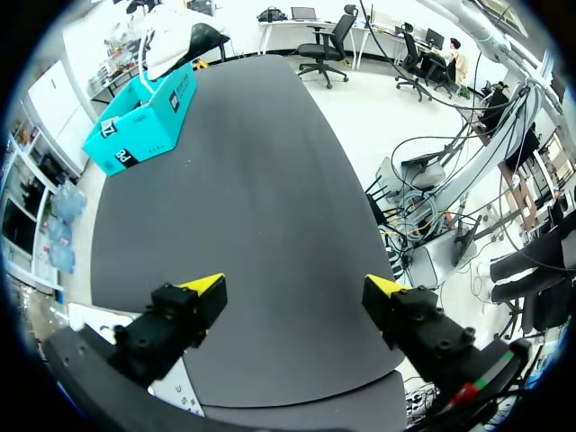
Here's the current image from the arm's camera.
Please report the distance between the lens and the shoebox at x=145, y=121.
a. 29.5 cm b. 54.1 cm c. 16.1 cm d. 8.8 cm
a
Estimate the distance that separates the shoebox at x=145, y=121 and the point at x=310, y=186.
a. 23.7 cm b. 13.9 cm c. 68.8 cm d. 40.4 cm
d
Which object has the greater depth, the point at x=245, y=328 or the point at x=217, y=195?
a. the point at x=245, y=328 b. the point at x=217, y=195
b
